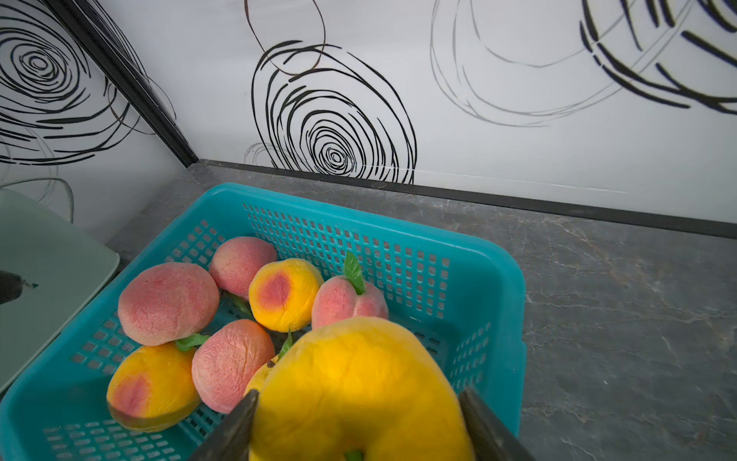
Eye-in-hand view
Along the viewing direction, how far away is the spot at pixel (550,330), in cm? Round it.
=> It's 24cm away.
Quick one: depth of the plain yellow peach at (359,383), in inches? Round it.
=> Maybe 3in.
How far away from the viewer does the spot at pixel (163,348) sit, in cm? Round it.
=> 25cm.
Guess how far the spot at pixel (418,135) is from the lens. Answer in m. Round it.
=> I'd say 0.37m.
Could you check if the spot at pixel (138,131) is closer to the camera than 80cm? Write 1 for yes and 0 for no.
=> 1
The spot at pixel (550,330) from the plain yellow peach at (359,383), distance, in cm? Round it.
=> Roughly 25cm.
